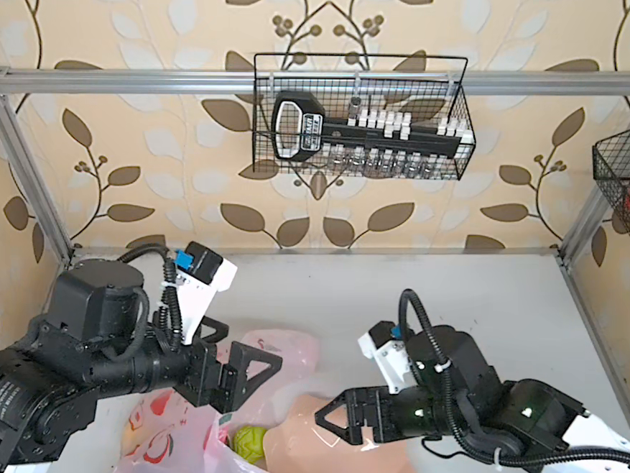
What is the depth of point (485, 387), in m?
0.55
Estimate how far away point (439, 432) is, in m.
0.59
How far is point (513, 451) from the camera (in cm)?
49.8
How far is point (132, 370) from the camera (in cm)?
46.2
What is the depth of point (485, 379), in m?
0.55
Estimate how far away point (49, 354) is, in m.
0.43
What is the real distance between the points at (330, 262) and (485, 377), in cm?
71.7
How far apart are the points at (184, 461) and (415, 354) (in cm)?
37.1
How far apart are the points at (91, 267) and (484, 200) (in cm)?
94.3
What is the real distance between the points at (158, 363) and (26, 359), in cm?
11.0
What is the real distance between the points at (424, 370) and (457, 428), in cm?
6.8
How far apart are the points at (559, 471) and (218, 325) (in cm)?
37.6
